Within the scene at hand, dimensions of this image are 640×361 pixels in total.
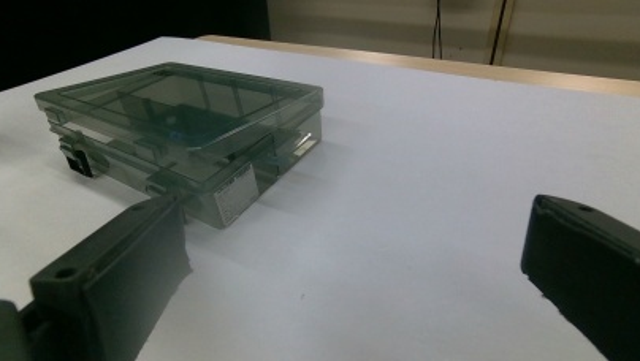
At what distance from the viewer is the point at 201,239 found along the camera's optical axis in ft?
0.71

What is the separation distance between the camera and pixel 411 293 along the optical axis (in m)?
0.17

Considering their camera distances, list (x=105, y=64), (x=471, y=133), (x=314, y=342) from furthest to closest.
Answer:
(x=105, y=64)
(x=471, y=133)
(x=314, y=342)

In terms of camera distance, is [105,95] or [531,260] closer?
[531,260]

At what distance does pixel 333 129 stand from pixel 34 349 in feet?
0.92

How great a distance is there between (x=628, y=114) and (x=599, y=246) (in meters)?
0.31

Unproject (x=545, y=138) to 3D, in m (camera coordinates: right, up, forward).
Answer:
(0.179, 0.033, 0.271)

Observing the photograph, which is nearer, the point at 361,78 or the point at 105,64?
the point at 361,78

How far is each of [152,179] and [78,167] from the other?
112 millimetres

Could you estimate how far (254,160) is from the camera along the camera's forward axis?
22.7 centimetres

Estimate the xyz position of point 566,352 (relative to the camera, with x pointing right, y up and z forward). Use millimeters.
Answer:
(105, -73, 145)

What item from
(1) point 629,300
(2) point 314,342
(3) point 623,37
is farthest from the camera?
(3) point 623,37

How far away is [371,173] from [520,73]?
30.1cm

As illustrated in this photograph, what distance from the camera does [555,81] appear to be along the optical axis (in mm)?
404

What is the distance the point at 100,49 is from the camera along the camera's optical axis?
0.87 metres

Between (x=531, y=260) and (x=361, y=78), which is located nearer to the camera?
(x=531, y=260)

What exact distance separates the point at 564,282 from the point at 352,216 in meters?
0.15

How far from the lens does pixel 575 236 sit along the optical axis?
7.1 cm

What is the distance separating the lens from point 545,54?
127.0 cm

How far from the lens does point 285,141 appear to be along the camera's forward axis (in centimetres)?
25.2

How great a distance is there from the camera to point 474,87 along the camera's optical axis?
1.169 feet

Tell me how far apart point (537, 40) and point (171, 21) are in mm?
1261

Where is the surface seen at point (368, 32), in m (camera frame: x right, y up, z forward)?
(0.213, 0.653, 1.519)
